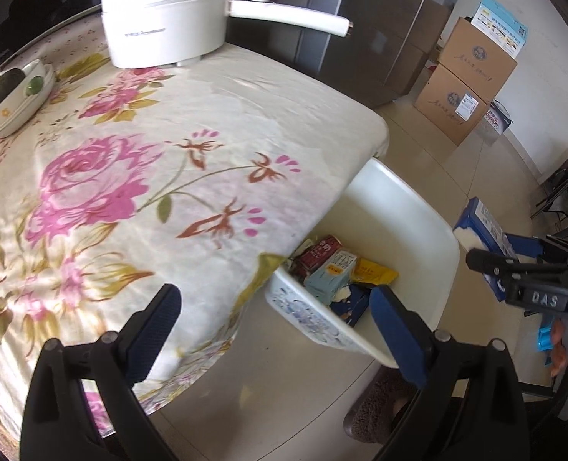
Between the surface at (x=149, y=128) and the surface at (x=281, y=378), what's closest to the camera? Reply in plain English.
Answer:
Of the surface at (x=149, y=128) and the surface at (x=281, y=378), the shallower in depth is the surface at (x=149, y=128).
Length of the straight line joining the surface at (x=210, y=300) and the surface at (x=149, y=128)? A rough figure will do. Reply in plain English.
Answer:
The real-world distance between the surface at (x=210, y=300) and the surface at (x=149, y=128) is approximately 19 centimetres.
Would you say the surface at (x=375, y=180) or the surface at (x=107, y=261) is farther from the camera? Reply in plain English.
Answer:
In this photo, of the surface at (x=375, y=180) and the surface at (x=107, y=261), the more distant one is the surface at (x=375, y=180).
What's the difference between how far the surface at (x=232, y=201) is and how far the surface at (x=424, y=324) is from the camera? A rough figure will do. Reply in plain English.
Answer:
The distance from the camera to the surface at (x=232, y=201) minus the distance to the surface at (x=424, y=324) comes out to 11 centimetres.
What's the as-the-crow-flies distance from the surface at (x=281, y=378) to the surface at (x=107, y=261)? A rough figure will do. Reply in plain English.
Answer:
Measured point to point, the surface at (x=281, y=378) and the surface at (x=107, y=261) are 39 centimetres apart.
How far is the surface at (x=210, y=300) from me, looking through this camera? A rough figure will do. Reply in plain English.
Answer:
The camera sees the surface at (x=210, y=300) at a depth of 15 centimetres.
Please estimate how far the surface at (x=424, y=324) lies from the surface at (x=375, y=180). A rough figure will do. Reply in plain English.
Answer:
The distance of the surface at (x=424, y=324) from the surface at (x=375, y=180) is about 29 centimetres.
